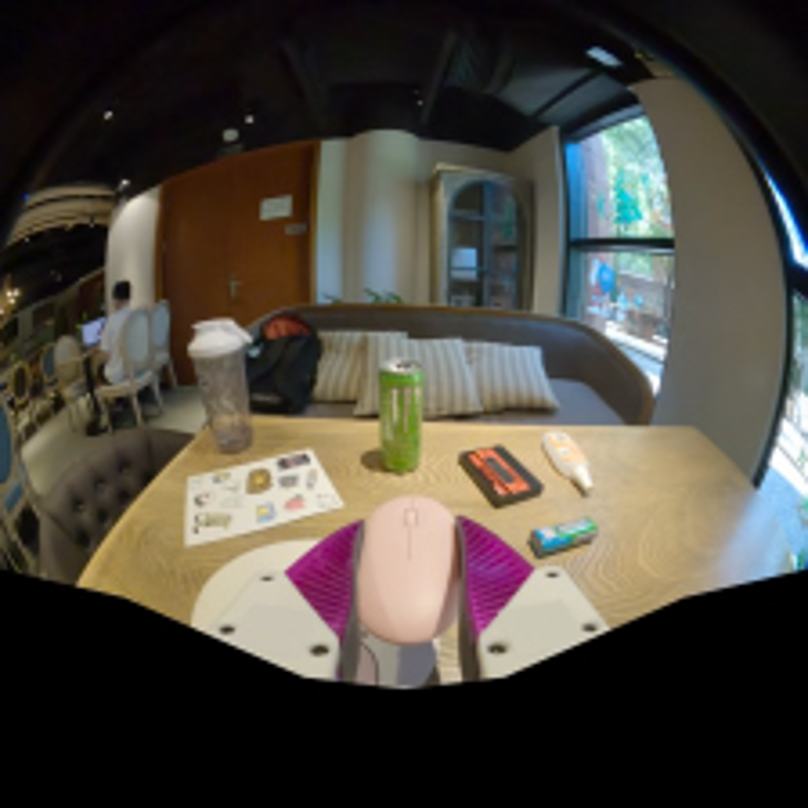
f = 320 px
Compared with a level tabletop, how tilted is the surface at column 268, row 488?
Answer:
1 deg
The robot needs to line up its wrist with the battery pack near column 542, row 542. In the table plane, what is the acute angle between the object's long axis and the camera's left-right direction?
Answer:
6 deg
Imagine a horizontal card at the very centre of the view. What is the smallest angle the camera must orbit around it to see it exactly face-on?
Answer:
66 deg
